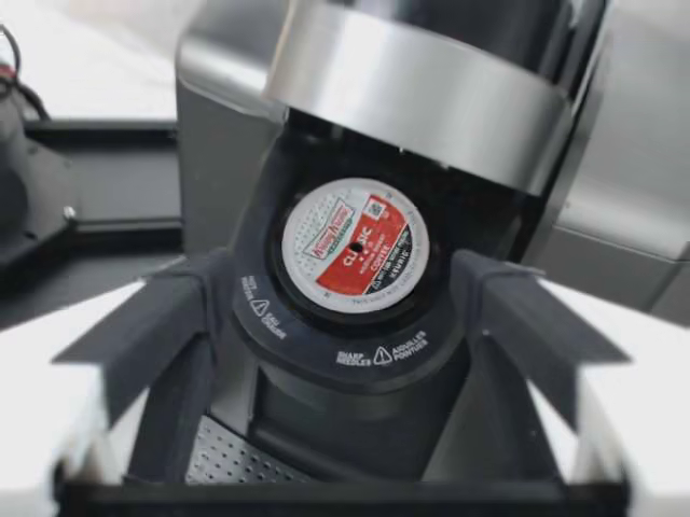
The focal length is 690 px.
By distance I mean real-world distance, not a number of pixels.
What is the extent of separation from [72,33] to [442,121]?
0.805m

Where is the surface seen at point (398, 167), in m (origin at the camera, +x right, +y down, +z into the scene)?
(0.020, -0.036, 0.244)

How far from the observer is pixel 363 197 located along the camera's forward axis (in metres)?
0.238

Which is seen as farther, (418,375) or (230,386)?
(230,386)

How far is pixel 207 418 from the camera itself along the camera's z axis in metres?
0.463

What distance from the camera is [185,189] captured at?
33.8 cm

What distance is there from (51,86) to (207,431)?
0.499 metres

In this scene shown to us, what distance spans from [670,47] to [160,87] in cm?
62.1

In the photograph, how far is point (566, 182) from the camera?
0.896 ft

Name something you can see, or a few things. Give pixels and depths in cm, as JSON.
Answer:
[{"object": "capsule", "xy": [347, 240], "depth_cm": 23.6}]

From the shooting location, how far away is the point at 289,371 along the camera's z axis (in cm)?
23.0

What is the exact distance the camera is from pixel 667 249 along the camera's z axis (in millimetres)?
274

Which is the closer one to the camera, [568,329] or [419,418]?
[568,329]

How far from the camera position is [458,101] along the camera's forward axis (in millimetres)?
190

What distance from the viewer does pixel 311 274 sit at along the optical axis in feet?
0.771

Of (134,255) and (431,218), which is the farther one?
(134,255)

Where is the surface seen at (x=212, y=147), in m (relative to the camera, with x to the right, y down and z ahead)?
(-0.059, -0.055, 0.312)

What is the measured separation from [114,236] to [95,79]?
11.32 inches
